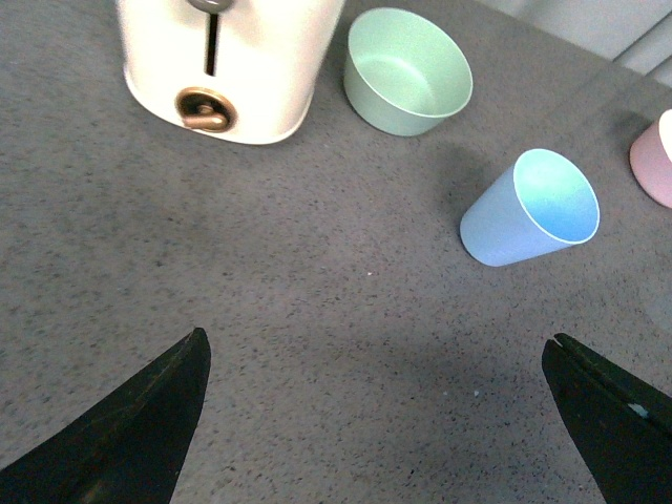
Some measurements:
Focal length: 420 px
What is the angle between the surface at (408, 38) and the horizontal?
75°

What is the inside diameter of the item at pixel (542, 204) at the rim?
7 cm

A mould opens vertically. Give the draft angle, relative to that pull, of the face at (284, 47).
4°

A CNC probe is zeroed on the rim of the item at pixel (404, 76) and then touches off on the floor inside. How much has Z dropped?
4 cm

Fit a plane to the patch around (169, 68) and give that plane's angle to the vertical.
2°

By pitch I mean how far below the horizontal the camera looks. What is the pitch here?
59°

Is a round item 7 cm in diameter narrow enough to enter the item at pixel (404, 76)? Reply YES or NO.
YES

